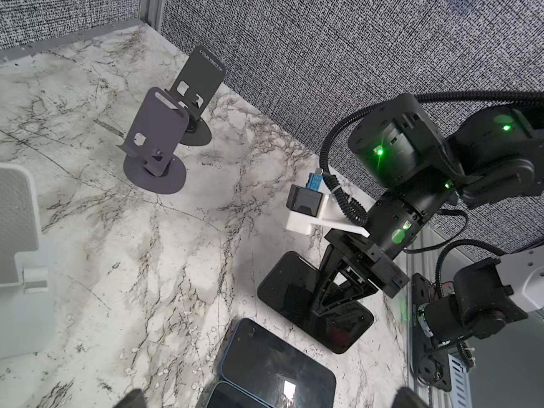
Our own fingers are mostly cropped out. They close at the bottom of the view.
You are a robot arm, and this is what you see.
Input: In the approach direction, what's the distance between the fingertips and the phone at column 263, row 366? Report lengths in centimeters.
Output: 16.7 cm from the fingertips.
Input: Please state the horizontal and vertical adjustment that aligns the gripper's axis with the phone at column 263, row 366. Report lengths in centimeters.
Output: Shift 0.2 cm to the left and 17.2 cm down.
